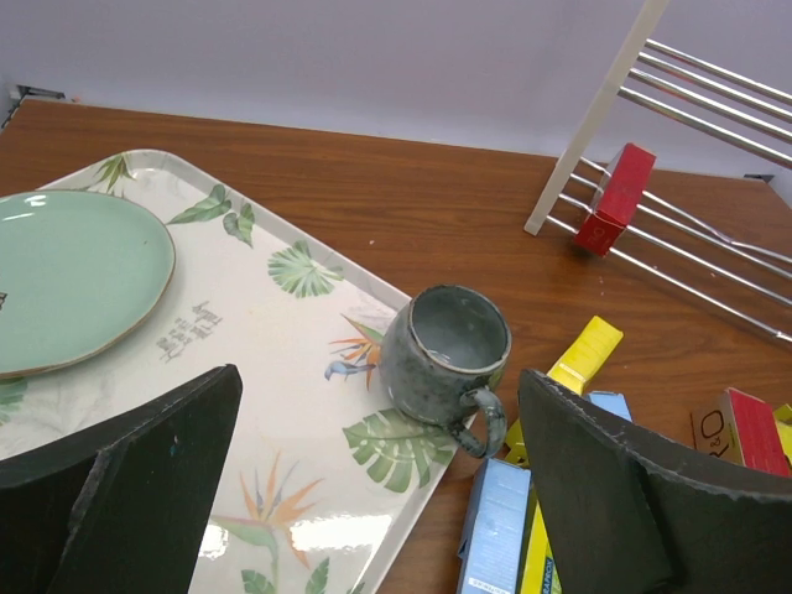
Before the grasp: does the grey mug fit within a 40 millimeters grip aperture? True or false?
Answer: false
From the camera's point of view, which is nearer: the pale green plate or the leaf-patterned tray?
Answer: leaf-patterned tray
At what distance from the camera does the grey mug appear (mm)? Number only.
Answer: 416
